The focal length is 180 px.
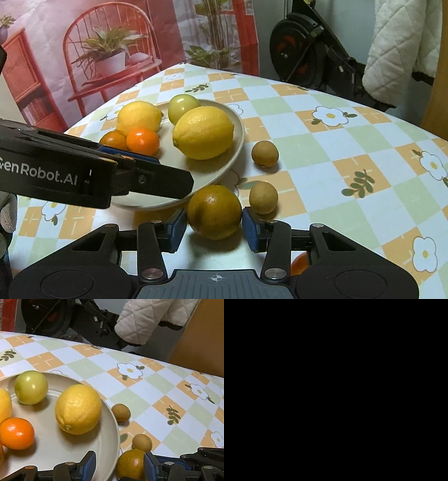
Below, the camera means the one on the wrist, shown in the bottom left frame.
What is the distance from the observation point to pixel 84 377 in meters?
0.317

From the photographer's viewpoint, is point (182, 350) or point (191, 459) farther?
point (182, 350)

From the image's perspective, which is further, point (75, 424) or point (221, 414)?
point (221, 414)

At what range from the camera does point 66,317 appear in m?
1.051

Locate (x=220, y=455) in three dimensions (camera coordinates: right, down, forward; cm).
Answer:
(11.9, 6.8, 16.3)

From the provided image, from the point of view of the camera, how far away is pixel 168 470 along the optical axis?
101 millimetres

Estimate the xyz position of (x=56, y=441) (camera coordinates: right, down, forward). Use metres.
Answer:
(-0.068, 0.060, 0.203)

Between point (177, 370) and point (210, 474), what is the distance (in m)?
0.400

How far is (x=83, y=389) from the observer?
209mm

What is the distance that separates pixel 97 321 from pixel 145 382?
566 mm

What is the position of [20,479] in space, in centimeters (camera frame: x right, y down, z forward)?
(-5.1, 4.7, 8.1)

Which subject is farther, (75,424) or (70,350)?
(70,350)

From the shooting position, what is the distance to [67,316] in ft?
3.428

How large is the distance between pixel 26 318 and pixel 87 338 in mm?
504

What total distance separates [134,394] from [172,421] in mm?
83

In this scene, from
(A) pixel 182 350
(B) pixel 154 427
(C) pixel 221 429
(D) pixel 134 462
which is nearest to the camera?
(D) pixel 134 462

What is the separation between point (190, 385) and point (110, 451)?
294 millimetres

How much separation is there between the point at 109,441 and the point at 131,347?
112.3cm

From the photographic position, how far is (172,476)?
8.3 cm

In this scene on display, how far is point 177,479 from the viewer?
0.079 meters

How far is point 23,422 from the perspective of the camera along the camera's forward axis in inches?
6.86

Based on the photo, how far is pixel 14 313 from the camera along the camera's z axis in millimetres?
853

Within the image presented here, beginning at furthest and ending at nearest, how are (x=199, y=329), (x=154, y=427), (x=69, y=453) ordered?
1. (x=199, y=329)
2. (x=154, y=427)
3. (x=69, y=453)
